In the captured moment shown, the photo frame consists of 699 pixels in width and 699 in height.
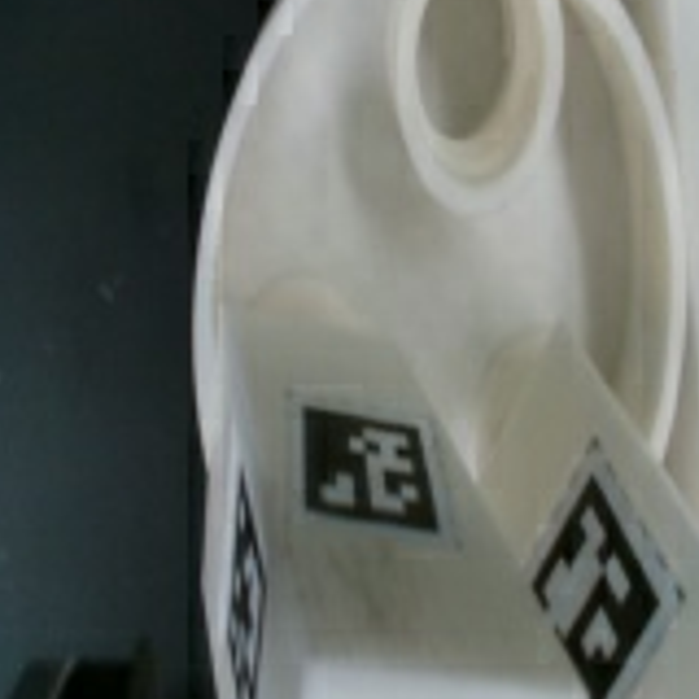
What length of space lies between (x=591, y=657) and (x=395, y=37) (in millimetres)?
73

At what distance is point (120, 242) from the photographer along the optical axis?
0.531ft

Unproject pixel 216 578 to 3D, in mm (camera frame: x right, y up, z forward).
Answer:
(-25, -24, 133)

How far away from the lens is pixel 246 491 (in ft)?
0.364

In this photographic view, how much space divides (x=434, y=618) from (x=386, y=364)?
0.153 ft

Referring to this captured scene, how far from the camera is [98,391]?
168 mm

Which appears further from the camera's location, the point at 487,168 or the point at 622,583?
the point at 487,168

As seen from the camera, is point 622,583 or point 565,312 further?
point 565,312

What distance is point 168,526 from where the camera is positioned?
176 mm

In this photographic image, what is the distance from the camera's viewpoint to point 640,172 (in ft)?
0.478

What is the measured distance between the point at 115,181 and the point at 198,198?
0.018 metres

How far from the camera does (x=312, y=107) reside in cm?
14.9

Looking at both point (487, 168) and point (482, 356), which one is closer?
point (487, 168)

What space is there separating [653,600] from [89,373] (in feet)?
0.414

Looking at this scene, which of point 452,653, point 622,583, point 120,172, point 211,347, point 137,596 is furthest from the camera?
point 137,596

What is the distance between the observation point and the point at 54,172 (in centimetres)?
15.8

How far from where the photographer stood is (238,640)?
0.115 meters

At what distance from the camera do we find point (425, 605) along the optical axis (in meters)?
0.088

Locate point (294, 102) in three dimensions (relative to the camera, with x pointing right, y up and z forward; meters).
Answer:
(-0.012, 0.030, 0.149)

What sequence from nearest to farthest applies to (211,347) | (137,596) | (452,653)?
1. (452,653)
2. (211,347)
3. (137,596)

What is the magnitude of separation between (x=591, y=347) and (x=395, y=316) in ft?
0.158

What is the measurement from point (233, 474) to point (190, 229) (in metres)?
0.053

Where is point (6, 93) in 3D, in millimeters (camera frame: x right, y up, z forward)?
(-73, 31, 154)
